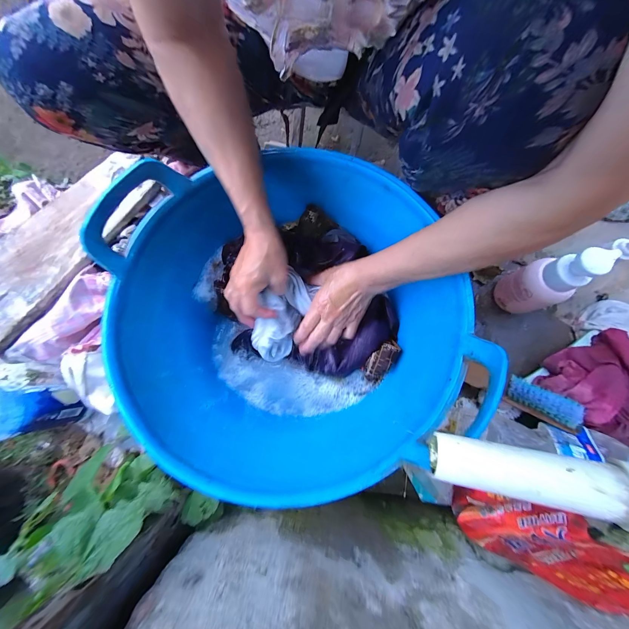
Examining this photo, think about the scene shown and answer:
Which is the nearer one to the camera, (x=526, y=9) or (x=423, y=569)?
(x=526, y=9)

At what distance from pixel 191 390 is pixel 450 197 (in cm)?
39.9

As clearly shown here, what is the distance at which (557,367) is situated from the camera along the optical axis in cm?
39.6

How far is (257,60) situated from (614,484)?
1.606 ft

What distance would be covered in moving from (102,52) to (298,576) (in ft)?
1.82

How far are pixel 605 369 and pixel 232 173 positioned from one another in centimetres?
55.1

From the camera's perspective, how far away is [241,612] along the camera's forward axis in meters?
0.23

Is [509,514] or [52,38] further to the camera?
[509,514]

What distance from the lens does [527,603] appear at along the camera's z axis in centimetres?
26.3

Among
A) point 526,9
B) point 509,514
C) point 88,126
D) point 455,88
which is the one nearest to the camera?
point 526,9

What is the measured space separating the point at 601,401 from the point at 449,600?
310mm

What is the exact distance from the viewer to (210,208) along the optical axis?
1.215 feet

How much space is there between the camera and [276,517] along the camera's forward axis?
14.14 inches

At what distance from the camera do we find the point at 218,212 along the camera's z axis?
0.38 meters

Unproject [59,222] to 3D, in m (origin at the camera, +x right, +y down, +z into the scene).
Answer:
(-0.414, -0.150, 0.431)

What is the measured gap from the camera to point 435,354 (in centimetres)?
31.4

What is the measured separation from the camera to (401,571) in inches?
11.29

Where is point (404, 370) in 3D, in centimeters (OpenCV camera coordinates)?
(12.0, 7.5, 35.4)

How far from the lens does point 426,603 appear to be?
251 millimetres

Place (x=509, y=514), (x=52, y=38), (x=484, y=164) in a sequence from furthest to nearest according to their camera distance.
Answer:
1. (x=509, y=514)
2. (x=52, y=38)
3. (x=484, y=164)

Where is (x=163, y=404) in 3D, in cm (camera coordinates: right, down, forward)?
(-18.1, 10.9, 32.0)

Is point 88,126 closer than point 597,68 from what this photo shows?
No

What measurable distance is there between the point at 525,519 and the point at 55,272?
812 mm
